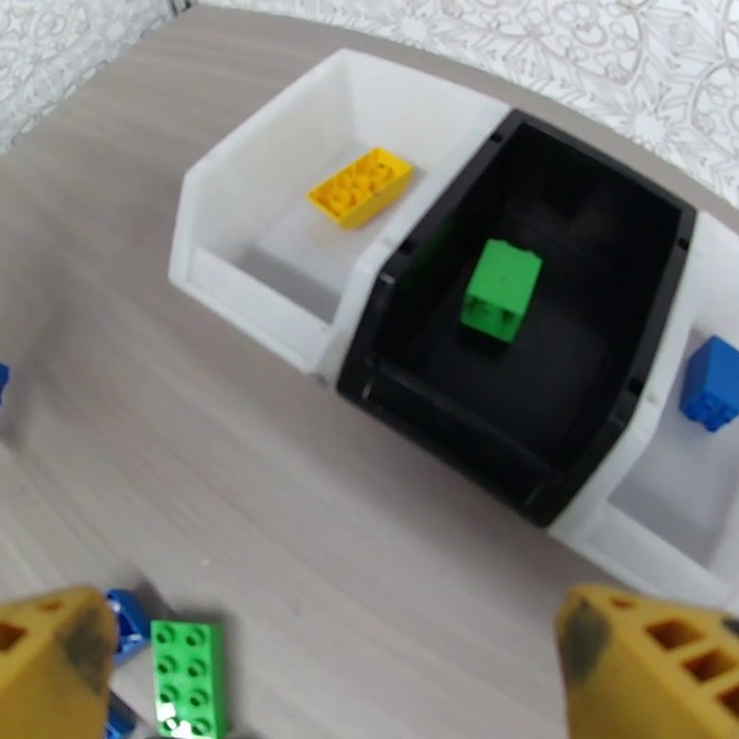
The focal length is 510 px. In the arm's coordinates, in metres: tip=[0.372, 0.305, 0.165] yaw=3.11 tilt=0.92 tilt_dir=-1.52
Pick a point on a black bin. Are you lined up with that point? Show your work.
Black bin: at (588, 230)
Spot straight below the gripper: (382, 608)
Offset right in the image ~ 0.135 m
Offset up in the image ~ 0.197 m
Image right, in the arm's axes = (cos(yaw), sin(yaw)) = (cos(3.11), sin(3.11)) = (-1.000, 0.032)
Image up, in the arm's axes = (-sin(yaw), cos(yaw)) = (-0.032, -1.000)
Move = offset right * image right + offset up * image up = 0.135 * (-1.000, 0.032) + 0.197 * (-0.032, -1.000) = (-0.141, -0.193) m
New position = tip + move = (0.372, 0.305) + (-0.141, -0.193) = (0.231, 0.112) m
Distance to move = sqrt((-0.141)**2 + (-0.193)**2) = 0.239 m
Lined up (within 0.02 m)? 0.239 >= 0.02, so no
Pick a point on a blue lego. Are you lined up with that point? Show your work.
Blue lego: at (716, 382)
Spot straight below the gripper: (382, 608)
Offset right in the image ~ 0.189 m
Offset up in the image ~ 0.091 m
Image right, in the arm's axes = (cos(yaw), sin(yaw)) = (cos(3.11), sin(3.11)) = (-1.000, 0.032)
Image up, in the arm's axes = (-sin(yaw), cos(yaw)) = (-0.032, -1.000)
Move = offset right * image right + offset up * image up = 0.189 * (-1.000, 0.032) + 0.091 * (-0.032, -1.000) = (-0.192, -0.085) m
New position = tip + move = (0.372, 0.305) + (-0.192, -0.085) = (0.180, 0.220) m
Distance to move = sqrt((-0.192)**2 + (-0.085)**2) = 0.210 m
Lined up (within 0.02 m)? 0.210 >= 0.02, so no
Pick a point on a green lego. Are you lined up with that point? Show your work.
Green lego: at (501, 287)
Spot straight below the gripper: (382, 608)
Offset right in the image ~ 0.068 m
Offset up in the image ~ 0.151 m
Image right, in the arm's axes = (cos(yaw), sin(yaw)) = (cos(3.11), sin(3.11)) = (-1.000, 0.032)
Image up, in the arm's axes = (-sin(yaw), cos(yaw)) = (-0.032, -1.000)
Move = offset right * image right + offset up * image up = 0.068 * (-1.000, 0.032) + 0.151 * (-0.032, -1.000) = (-0.073, -0.149) m
New position = tip + move = (0.372, 0.305) + (-0.073, -0.149) = (0.299, 0.156) m
Distance to move = sqrt((-0.073)**2 + (-0.149)**2) = 0.166 m
Lined up (within 0.02 m)? 0.166 >= 0.02, so no
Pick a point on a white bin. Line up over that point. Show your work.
White bin: at (286, 230)
Spot straight below the gripper: (382, 608)
Offset right in the image ~ -0.052 m
Offset up in the image ~ 0.225 m
Image right, in the arm's axes = (cos(yaw), sin(yaw)) = (cos(3.11), sin(3.11)) = (-1.000, 0.032)
Image up, in the arm's axes = (-sin(yaw), cos(yaw)) = (-0.032, -1.000)
Move = offset right * image right + offset up * image up = -0.052 * (-1.000, 0.032) + 0.225 * (-0.032, -1.000) = (0.045, -0.227) m
New position = tip + move = (0.372, 0.305) + (0.045, -0.227) = (0.417, 0.078) m
Distance to move = sqrt(0.045**2 + (-0.227)**2) = 0.231 m
Lined up before the move (within 0.02 m)? 0.231 >= 0.02, so no
